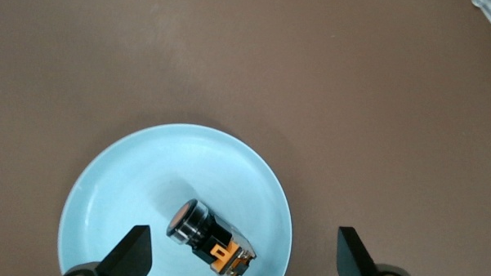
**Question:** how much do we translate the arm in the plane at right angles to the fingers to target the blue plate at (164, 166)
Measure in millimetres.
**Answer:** Move the gripper 75 millimetres left and 17 millimetres up.

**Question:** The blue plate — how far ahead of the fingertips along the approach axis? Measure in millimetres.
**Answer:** Around 109 millimetres to go.

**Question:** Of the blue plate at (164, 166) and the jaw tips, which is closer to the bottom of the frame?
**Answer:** The jaw tips are closer to the bottom edge than the blue plate at (164, 166).

